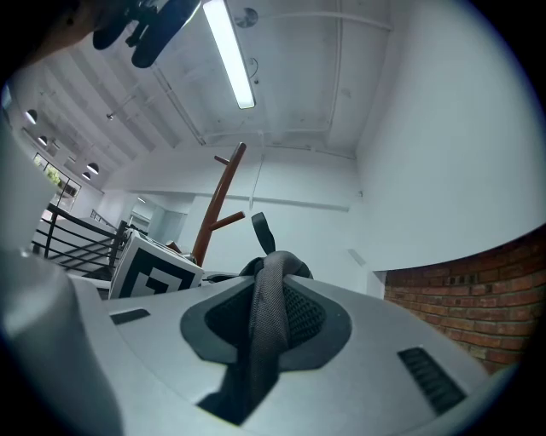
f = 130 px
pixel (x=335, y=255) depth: 1.31 m
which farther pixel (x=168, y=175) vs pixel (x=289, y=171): pixel (x=168, y=175)
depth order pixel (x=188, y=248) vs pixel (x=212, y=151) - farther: pixel (x=212, y=151)
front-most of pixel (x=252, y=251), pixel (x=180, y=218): pixel (x=252, y=251)
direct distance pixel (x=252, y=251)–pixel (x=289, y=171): 1.22 m
